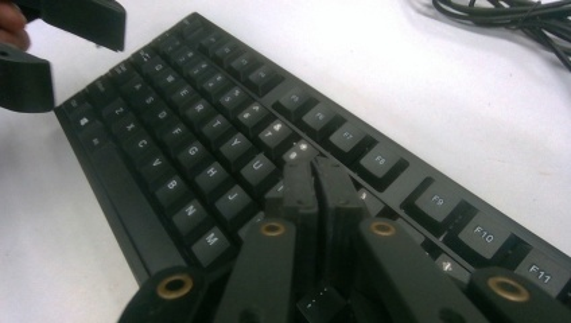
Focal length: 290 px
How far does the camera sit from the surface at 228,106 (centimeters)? 16.3
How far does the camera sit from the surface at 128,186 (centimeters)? 15.2
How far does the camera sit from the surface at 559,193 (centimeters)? 12.9
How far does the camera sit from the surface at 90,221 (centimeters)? 16.7
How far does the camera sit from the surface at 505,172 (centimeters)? 13.8
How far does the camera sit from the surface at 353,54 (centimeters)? 19.8
